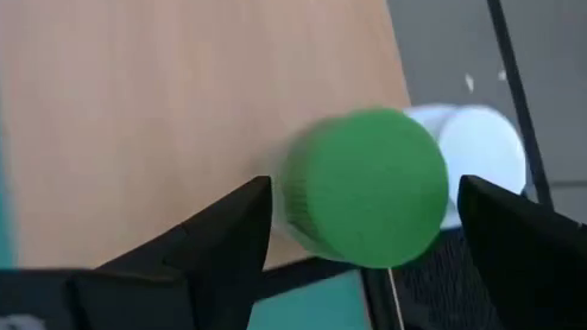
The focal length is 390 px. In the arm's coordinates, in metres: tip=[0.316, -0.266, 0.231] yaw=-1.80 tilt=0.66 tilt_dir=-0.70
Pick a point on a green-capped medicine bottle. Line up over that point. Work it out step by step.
Green-capped medicine bottle: at (364, 188)
Spot straight below the gripper: (363, 190)
Offset right in the picture ≈ -0.002 m
Offset up in the picture ≈ 0.001 m
Picture right, in the arm's axes = (cos(yaw), sin(yaw)) = (cos(-1.80), sin(-1.80)) = (-0.227, -0.974)
Picture up, in the arm's axes = (-sin(yaw), cos(yaw)) = (0.974, -0.227)
Move = offset right × picture right + offset up × picture up = -0.002 × (-0.227, -0.974) + 0.001 × (0.974, -0.227) = (0.001, 0.002) m
New position = tip + move = (0.316, -0.266) + (0.001, 0.002) = (0.317, -0.264) m
Distance to move = √(0.001² + 0.002²) = 0.002 m
Lined up before moving (within 0.02 m)? 0.002 < 0.02, so yes
